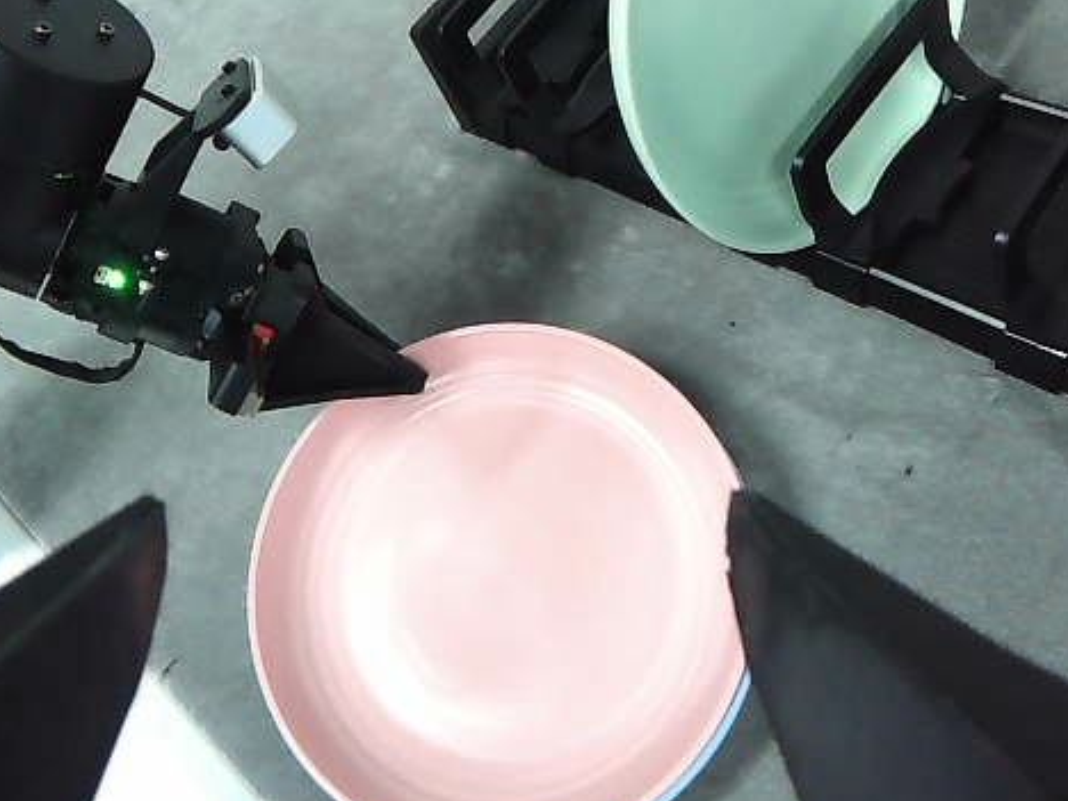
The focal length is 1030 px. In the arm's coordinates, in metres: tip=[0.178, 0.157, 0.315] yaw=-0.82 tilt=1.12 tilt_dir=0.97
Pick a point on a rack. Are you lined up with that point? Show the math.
Rack: at (1005, 231)
Where the gripper would land if lowered vertically: below the image
Gap right in the image ≈ 0.115 m
Gap up in the image ≈ 0.184 m
Image right, in the arm's axes = (cos(yaw), sin(yaw)) = (cos(-0.82), sin(-0.82)) = (0.682, -0.731)
Image up, in the arm's axes = (-sin(yaw), cos(yaw)) = (0.731, 0.682)
Move = gap right × image right + gap up × image up = 0.115 × (0.682, -0.731) + 0.184 × (0.731, 0.682) = (0.213, 0.041) m
New position = tip + move = (0.178, 0.157) + (0.213, 0.041) = (0.391, 0.198) m
Distance to move = √(0.213² + 0.041²) = 0.217 m
Lined up (within 0.02 m)? 0.217 ≥ 0.02, so no
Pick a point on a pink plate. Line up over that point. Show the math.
Pink plate: at (498, 646)
Where the gripper would land if lowered vertically: below the image
Gap right in the image ≈ -0.102 m
Gap up in the image ≈ 0.098 m
Image right, in the arm's axes = (cos(yaw), sin(yaw)) = (cos(-0.82), sin(-0.82)) = (0.682, -0.731)
Image up, in the arm's axes = (-sin(yaw), cos(yaw)) = (0.731, 0.682)
Move = gap right × image right + gap up × image up = -0.102 × (0.682, -0.731) + 0.098 × (0.731, 0.682) = (0.002, 0.141) m
New position = tip + move = (0.178, 0.157) + (0.002, 0.141) = (0.180, 0.298) m
Distance to move = √(0.002² + 0.141²) = 0.141 m
Already lined up (within 0.02 m)? 0.141 ≥ 0.02, so no
